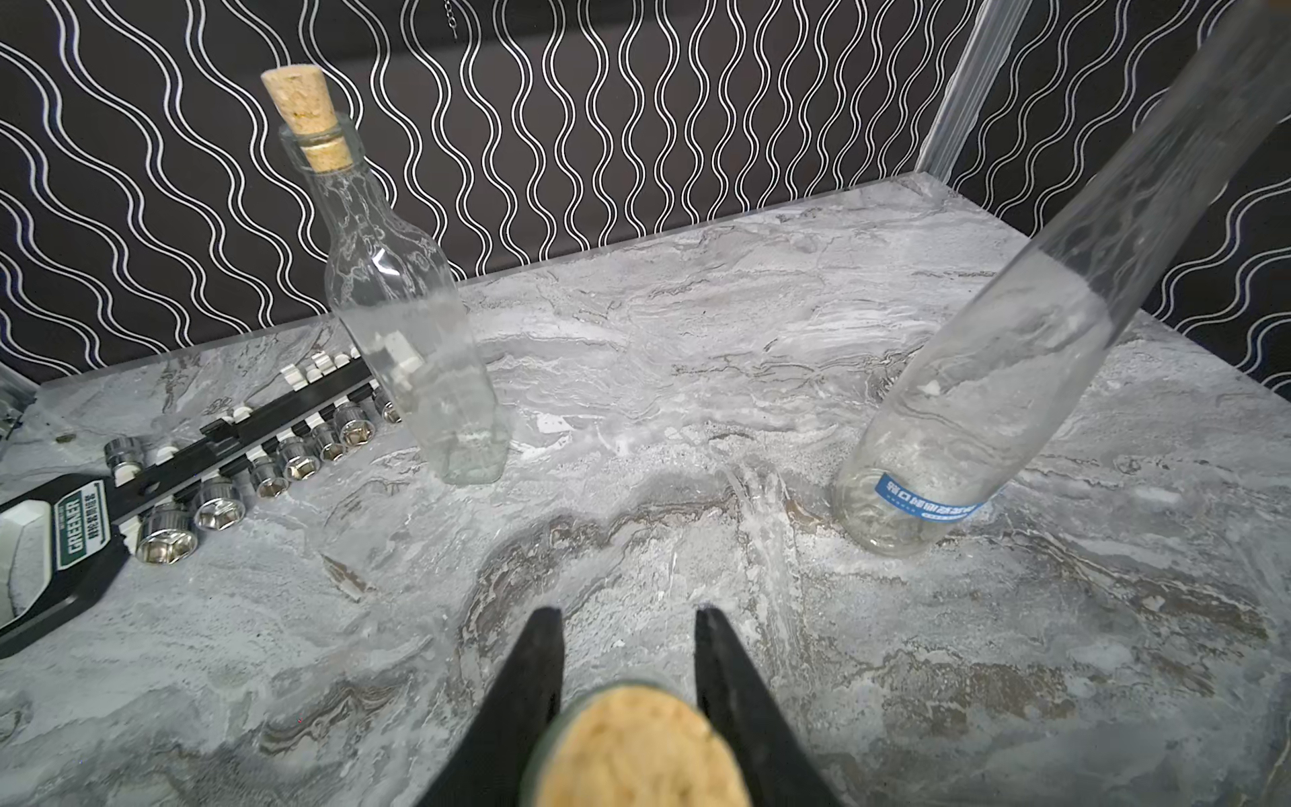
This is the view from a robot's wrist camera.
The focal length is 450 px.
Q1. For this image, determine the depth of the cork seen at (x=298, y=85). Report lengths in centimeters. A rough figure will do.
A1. 19

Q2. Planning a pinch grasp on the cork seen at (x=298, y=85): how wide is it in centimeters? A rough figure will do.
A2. 2

